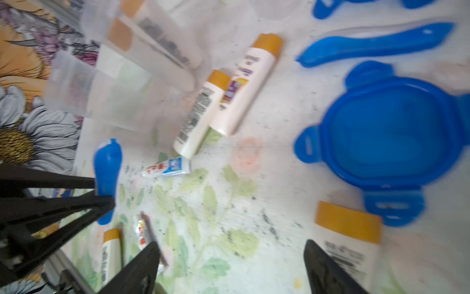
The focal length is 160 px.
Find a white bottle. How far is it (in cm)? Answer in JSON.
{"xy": [262, 55], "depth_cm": 18.7}
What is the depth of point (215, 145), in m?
0.233
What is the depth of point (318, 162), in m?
0.159
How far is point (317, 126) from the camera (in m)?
0.159
